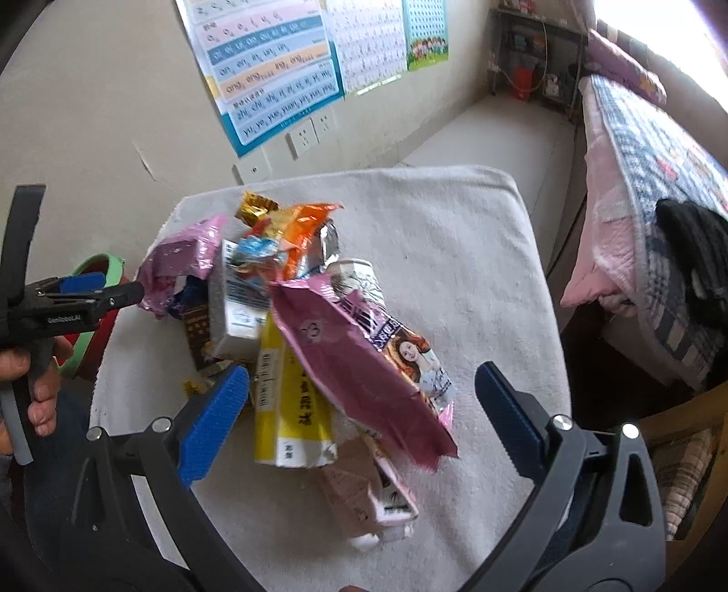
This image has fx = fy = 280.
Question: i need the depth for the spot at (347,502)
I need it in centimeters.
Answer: 13.5 cm

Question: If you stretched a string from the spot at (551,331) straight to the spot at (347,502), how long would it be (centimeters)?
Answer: 21.7 cm

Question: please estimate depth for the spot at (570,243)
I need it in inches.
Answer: 20.2 in

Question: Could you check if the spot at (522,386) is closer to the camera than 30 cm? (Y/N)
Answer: Y

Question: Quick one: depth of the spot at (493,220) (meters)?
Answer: 0.289 m

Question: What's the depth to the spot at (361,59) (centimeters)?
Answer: 66.3 cm

